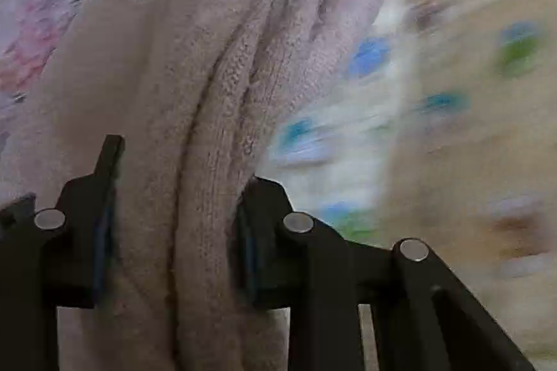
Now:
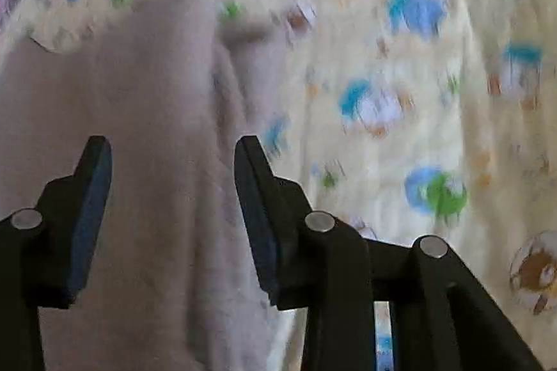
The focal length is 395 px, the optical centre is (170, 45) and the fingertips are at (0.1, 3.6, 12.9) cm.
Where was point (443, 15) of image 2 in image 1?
[381, 59]
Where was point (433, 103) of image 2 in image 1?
[358, 146]
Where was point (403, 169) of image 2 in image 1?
[325, 202]
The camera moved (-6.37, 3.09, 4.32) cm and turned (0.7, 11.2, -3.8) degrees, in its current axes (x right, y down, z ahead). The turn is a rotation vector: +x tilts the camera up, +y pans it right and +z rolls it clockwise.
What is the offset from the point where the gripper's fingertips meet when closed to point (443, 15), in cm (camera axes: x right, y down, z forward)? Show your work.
In image 1: (381, 59)
Lens distortion: too large to triangulate
Depth by eye ≈ 16.2 cm
Right of the camera ≈ 13.6 cm
Down from the camera ≈ -1.5 cm
Offset = (right, down, depth) - fingertips = (13.6, -1.5, 16.2) - (0.1, 3.6, 12.9) = (13.5, -5.1, 3.3) cm
Between the fingers? no
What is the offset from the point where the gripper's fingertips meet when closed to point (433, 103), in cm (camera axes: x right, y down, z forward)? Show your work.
In image 1: (358, 146)
Lens distortion: too large to triangulate
Depth by eye ≈ 14.6 cm
Right of the camera ≈ 11.7 cm
Down from the camera ≈ 2.6 cm
Offset = (right, down, depth) - fingertips = (11.7, 2.6, 14.6) - (0.1, 3.6, 12.9) = (11.6, -1.0, 1.7) cm
Between the fingers? no
